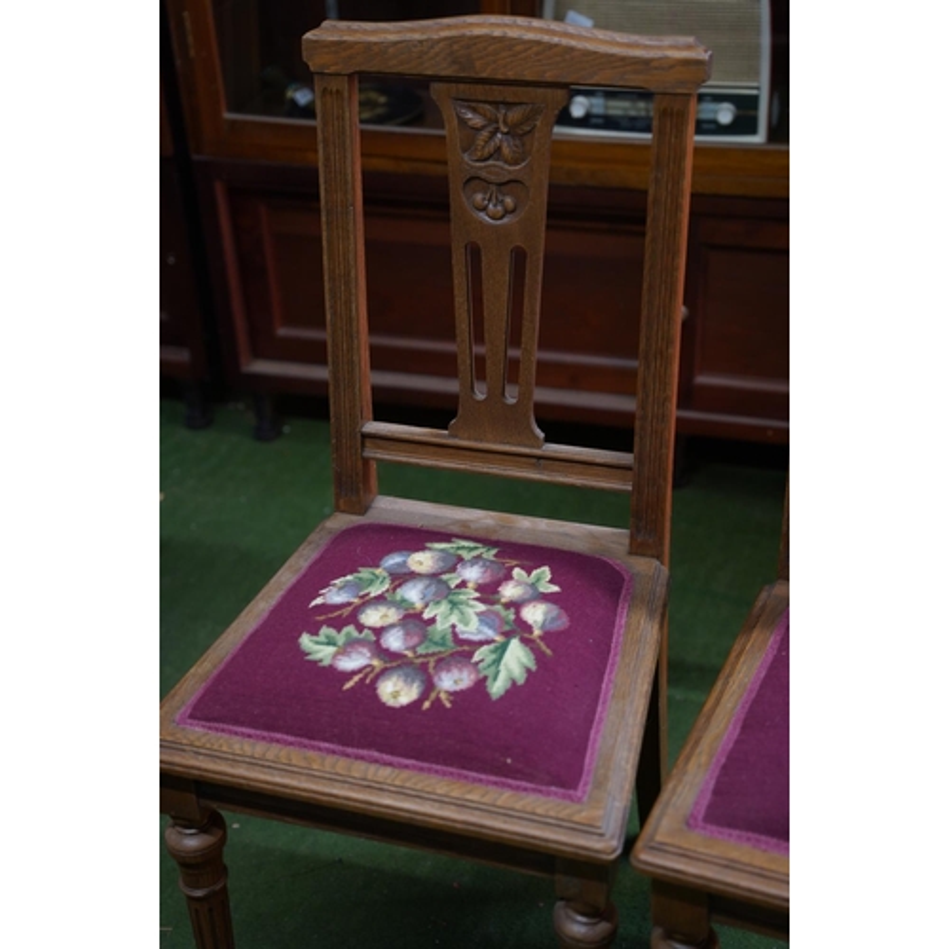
Question: Camera distance of the chair back located at 505,245? Tell me briefly.
Answer: The chair back located at 505,245 sits about 188 centimeters away.

Question: Judge whether the chair top rail located at 509,54 lies more than 100 centimeters away from the camera.
Answer: Yes.

Question: Give the depth of the chair seat located at 437,674 relative to the camera. Tell me briefly.
Answer: It's 177 centimeters away.

Question: How far is it from the chair seat located at 437,674 over to the chair top rail located at 509,54? Tell me briefly.
Answer: Around 59 centimeters, point to point.

